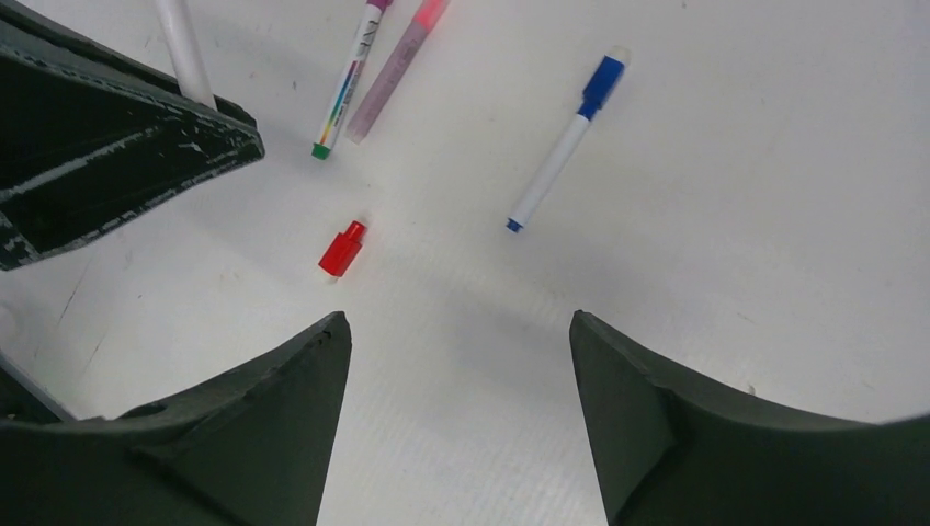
How much reach is still needed along the approach axis to get level with the blue pen located at (x=614, y=63)? Answer in centimetres. Roughly is fine. Spell it out. -> Sixteen centimetres.
What is the forward (approach-axis) distance from the jaw tips to the pink pen located at (x=363, y=123)? Answer in centimetres. Roughly is fine. Spell it out. -> Sixteen centimetres.
Tell me whether the pink pen located at (x=363, y=123) sits left of the fingers. Yes or no? -> Yes.
